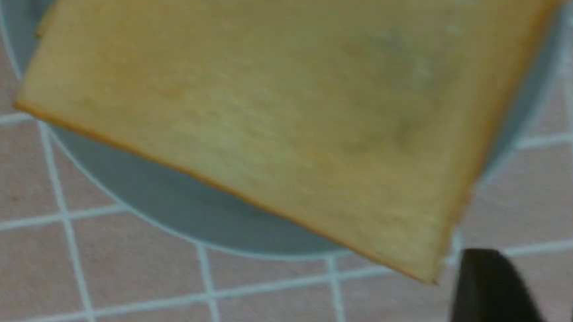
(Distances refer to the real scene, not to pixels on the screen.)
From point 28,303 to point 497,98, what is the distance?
196mm

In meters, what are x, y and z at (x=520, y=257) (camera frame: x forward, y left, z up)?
(0.229, -0.090, -0.037)

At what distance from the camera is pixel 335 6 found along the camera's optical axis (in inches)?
6.38

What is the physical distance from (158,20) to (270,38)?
31 millimetres

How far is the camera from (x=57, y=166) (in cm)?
23.6

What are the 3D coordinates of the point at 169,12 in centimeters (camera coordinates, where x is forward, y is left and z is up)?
(16.4, 3.2, 4.1)

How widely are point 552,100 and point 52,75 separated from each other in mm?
173

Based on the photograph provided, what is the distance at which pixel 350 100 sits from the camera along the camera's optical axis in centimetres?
16.5

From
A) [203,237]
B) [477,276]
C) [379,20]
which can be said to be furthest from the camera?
[203,237]

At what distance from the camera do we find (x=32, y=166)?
0.237 m

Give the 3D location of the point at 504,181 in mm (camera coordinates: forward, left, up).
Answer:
(226, -83, -8)

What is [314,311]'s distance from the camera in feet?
0.782

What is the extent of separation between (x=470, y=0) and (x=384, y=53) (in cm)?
2.7

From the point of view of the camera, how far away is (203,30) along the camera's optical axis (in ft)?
0.540

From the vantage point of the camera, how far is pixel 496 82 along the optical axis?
0.528 feet

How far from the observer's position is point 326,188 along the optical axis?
0.167 meters

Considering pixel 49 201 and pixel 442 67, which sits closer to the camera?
pixel 442 67

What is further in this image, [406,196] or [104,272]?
[104,272]

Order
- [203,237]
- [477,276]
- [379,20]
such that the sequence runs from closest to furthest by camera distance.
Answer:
[477,276] < [379,20] < [203,237]

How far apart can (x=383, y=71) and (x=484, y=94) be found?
1.12 inches

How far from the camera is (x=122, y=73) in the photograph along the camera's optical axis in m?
0.166

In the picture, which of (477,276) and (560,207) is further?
(560,207)

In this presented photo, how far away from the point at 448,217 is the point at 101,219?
13.8cm
